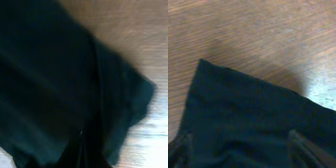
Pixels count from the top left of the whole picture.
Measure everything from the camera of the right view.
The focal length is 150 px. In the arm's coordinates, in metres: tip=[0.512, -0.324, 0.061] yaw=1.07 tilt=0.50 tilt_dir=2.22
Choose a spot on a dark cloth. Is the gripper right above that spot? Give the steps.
Dark cloth: at (245, 107)
Where the gripper would land: (226, 116)
Gap right in the image ~ 0.020 m
Gap up in the image ~ 0.009 m
Image right, in the arm's axes = (cos(yaw), sin(yaw)) = (cos(1.07), sin(1.07)) = (0.480, 0.877)
Image up, in the arm's axes = (-sin(yaw), cos(yaw)) = (-0.877, 0.480)
Move = gap right * image right + gap up * image up = 0.020 * (0.480, 0.877) + 0.009 * (-0.877, 0.480) = (0.002, 0.022) m
New position = tip + move = (0.512, -0.324) + (0.002, 0.022) = (0.514, -0.302) m
Length of the move = sqrt(0.002**2 + 0.022**2) = 0.022 m
Lined up (within 0.02 m)? 0.022 >= 0.02, so no
